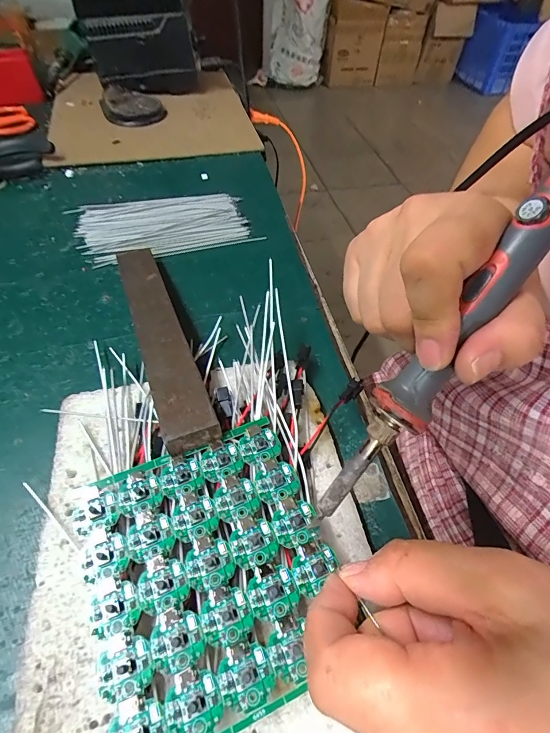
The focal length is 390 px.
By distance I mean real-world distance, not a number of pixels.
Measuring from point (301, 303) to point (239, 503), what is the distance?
184 mm

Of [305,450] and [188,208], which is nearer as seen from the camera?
[305,450]

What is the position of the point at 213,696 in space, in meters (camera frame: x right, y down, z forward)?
(-0.024, 0.129, 0.153)

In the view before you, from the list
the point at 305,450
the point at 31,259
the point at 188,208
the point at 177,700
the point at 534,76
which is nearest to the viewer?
the point at 177,700

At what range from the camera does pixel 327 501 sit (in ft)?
0.59

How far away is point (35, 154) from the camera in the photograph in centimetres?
44.6

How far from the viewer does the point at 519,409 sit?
187mm

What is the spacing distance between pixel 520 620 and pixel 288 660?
0.300ft

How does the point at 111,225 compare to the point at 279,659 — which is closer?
the point at 279,659

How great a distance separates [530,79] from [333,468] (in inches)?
11.22

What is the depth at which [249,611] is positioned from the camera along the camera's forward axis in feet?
0.55

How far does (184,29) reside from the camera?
60.0cm

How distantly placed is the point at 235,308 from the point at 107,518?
185 mm

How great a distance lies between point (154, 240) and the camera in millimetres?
370

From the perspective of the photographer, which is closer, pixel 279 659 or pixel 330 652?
pixel 330 652

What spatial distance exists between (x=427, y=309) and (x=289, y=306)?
7.08 inches

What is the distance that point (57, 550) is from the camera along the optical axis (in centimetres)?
19.7

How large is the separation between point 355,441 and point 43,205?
0.39 metres

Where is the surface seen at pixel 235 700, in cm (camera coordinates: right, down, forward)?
(-1.5, 13.0, 15.3)

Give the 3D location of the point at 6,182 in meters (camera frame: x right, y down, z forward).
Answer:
(-0.290, -0.198, 0.424)

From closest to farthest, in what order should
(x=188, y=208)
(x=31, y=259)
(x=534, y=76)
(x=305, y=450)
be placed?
1. (x=305, y=450)
2. (x=534, y=76)
3. (x=31, y=259)
4. (x=188, y=208)

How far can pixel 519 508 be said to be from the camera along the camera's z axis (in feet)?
0.67

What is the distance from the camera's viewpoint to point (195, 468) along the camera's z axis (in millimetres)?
206
